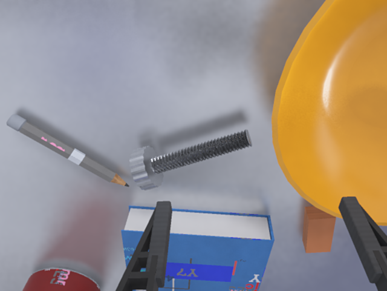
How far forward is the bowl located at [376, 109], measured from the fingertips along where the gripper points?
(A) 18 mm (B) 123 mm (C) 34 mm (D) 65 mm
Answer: (D)
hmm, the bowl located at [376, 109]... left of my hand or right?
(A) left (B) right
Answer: (B)
